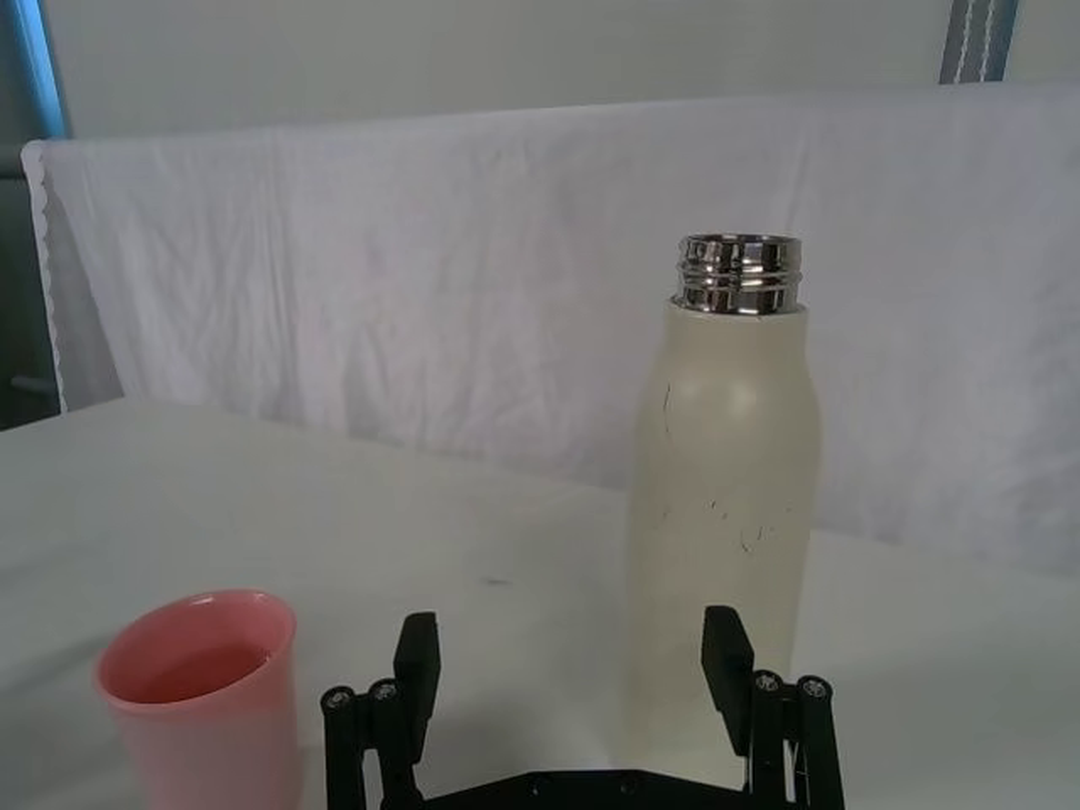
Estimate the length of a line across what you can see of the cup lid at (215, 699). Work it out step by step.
Physical size ≈ 6.2 cm
Edge pixels: (109, 702), (294, 698)
Size in pixels = √((294 - 109)² + (702 - 698)²) = 185 px
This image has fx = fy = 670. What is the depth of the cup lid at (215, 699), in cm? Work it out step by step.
Distance = focal length · physical size / size in pixels = 670 · 6.2 / 185 = 22.5 cm
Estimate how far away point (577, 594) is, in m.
0.42
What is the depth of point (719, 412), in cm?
21.3
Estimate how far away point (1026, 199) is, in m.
0.44
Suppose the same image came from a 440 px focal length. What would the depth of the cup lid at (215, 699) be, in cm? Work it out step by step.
Distance = focal length · physical size / size in pixels = 440 · 6.2 / 185 = 14.7 cm
